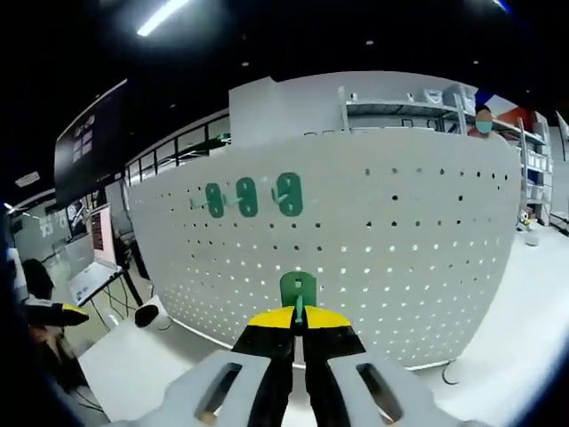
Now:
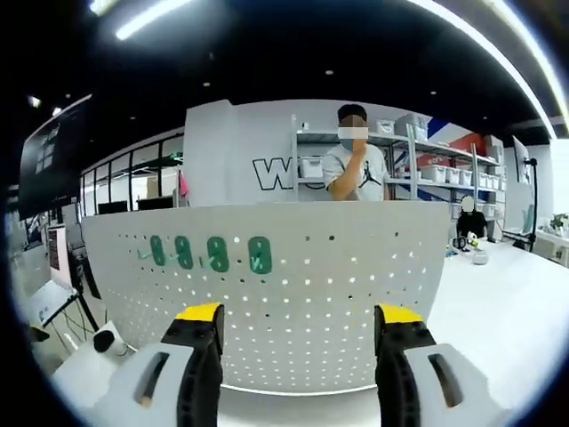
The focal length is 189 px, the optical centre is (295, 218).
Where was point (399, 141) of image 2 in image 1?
[449, 112]
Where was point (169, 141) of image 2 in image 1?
[214, 123]
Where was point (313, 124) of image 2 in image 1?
[361, 94]
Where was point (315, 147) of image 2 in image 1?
[365, 118]
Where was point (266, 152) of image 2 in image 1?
[314, 125]
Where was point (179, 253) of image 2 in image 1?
[241, 200]
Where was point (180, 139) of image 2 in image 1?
[225, 120]
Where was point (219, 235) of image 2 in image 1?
[292, 170]
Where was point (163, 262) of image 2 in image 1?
[220, 213]
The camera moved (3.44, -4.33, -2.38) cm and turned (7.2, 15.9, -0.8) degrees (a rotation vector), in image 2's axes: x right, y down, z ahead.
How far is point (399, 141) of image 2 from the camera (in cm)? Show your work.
In image 1: (449, 112)
Lens distortion: too large to triangulate
Estimated depth ≈ 216.8 cm
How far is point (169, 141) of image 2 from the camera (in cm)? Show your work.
In image 1: (214, 123)
Lens distortion: too large to triangulate
Estimated depth ≈ 301.7 cm
